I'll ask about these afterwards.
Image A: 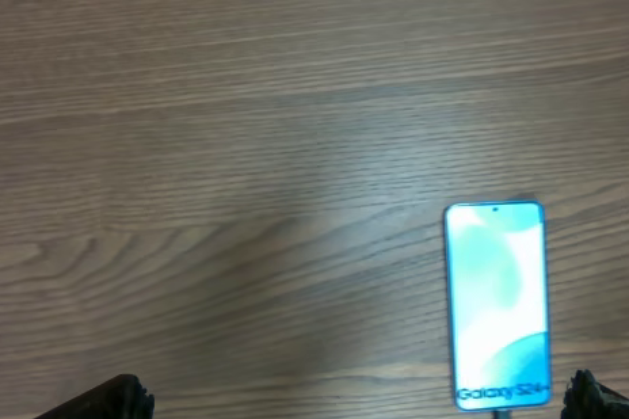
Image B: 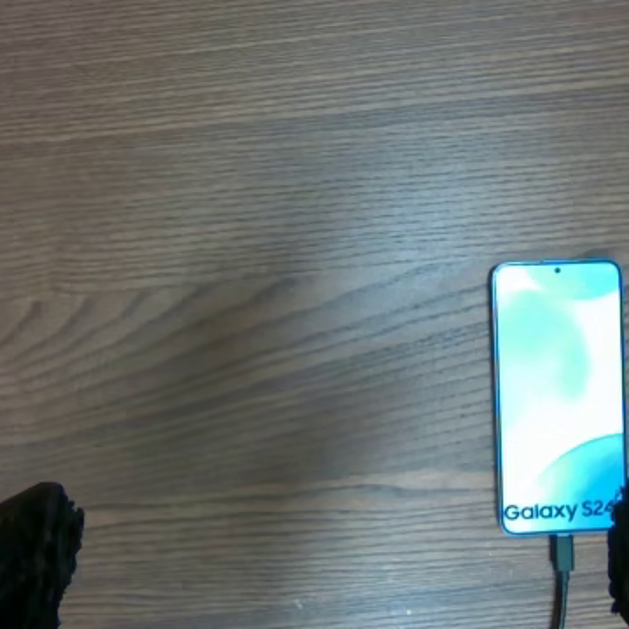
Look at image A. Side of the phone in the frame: right.
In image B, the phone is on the right.
